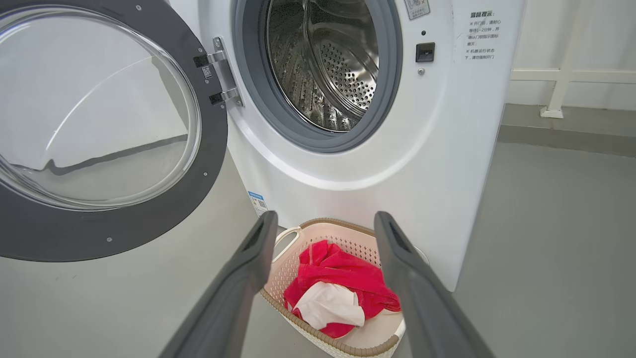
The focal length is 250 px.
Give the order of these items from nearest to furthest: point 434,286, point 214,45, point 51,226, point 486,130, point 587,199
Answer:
point 434,286 → point 486,130 → point 51,226 → point 214,45 → point 587,199

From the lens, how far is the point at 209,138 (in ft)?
1.760

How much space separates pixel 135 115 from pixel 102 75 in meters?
0.076

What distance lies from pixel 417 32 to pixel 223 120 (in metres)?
0.418

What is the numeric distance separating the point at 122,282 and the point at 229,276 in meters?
0.882

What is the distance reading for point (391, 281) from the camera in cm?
8.7

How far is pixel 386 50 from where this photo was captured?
32.9 centimetres

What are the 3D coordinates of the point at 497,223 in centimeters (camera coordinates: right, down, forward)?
(48.7, 7.2, 66.0)

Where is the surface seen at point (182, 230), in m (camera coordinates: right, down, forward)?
(-0.484, 0.120, 0.872)

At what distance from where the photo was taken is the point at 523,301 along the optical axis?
1.594 ft

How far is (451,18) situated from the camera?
0.883ft

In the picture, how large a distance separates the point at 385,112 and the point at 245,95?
12.57 inches

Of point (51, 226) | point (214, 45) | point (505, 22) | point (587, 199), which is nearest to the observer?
point (505, 22)

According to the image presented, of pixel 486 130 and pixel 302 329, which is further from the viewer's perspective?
pixel 302 329

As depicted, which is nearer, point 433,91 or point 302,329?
point 433,91

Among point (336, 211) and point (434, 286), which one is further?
point (336, 211)

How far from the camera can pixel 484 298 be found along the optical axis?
50.5 cm

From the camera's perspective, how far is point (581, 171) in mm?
772

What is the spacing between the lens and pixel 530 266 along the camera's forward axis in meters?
0.544

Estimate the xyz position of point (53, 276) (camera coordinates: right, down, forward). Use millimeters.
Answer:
(-895, 270, 789)

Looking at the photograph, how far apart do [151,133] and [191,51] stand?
174mm

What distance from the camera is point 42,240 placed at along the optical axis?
37.5 centimetres

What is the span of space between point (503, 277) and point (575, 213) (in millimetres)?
338
